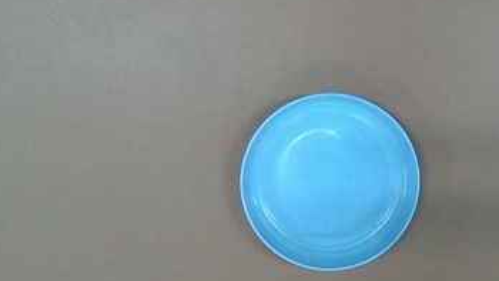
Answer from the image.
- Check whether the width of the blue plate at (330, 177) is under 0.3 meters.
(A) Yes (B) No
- (A) Yes
